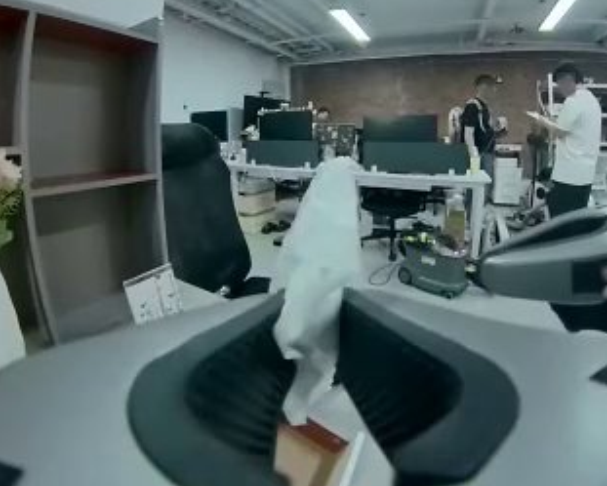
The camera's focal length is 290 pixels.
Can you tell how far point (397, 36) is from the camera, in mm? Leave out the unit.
3800
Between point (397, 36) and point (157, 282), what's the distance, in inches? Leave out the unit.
198.7
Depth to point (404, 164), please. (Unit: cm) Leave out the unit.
217.0
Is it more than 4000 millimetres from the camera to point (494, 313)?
No.
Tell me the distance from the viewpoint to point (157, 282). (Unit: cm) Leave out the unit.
46.7
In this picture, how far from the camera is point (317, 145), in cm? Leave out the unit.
246.2
